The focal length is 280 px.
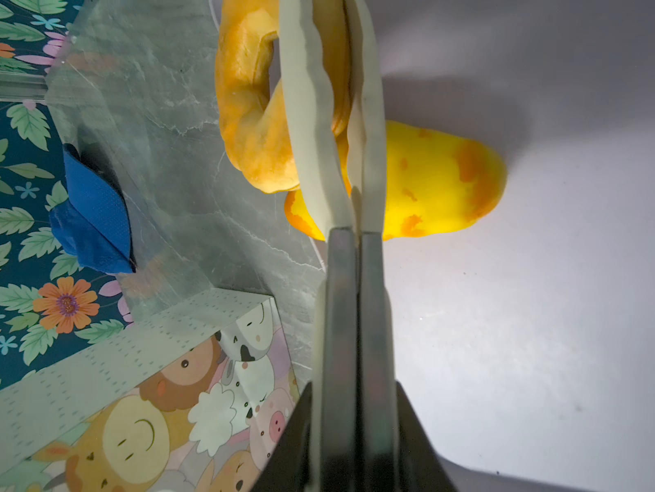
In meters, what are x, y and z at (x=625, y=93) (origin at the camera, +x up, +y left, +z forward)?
(0.054, -0.112, 0.091)

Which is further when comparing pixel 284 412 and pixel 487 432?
pixel 284 412

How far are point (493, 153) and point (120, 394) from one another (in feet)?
0.832

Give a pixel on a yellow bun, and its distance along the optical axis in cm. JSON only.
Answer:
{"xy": [430, 183], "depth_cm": 11.6}

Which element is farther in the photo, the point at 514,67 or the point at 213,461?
the point at 213,461

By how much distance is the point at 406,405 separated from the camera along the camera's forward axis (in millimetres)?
68

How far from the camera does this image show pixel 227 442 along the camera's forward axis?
0.236 m

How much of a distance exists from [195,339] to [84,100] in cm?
39.8

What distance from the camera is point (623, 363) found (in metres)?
0.116

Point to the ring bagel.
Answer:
(247, 107)

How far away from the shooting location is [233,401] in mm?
241

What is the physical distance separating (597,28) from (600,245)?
80 mm

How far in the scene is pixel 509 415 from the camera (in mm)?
160

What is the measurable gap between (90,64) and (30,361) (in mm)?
526

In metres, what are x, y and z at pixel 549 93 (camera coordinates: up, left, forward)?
(0.060, -0.093, 0.105)

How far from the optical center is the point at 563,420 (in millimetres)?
141

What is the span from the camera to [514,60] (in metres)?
0.109

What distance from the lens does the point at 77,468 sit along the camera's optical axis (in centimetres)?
17.2

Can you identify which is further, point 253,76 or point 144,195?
point 144,195
